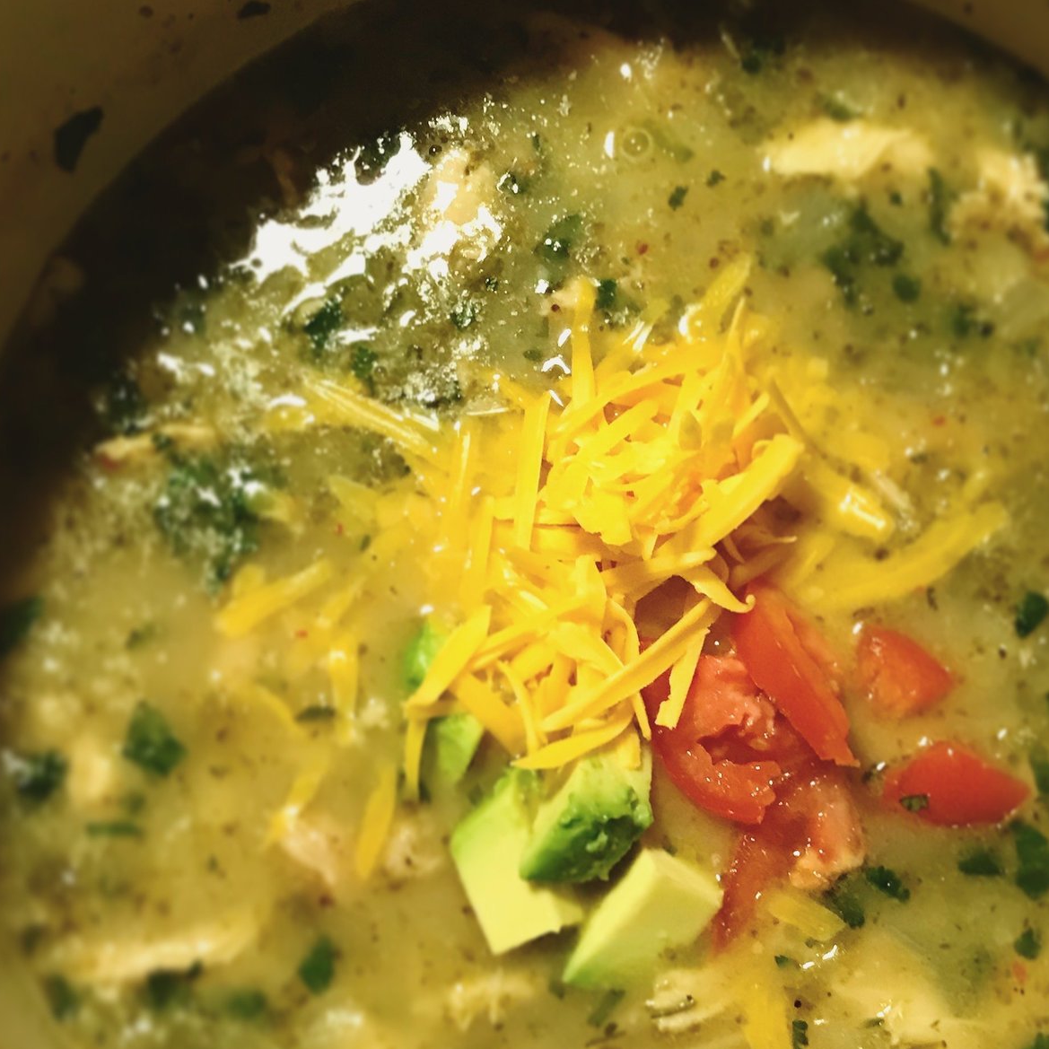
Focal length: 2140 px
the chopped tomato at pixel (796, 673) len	3.1cm.
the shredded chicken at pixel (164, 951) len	3.3cm.
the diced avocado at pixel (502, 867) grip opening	1.8cm.
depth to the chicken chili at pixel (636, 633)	34.2cm.
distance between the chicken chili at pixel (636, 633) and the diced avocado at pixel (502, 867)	4.4cm.
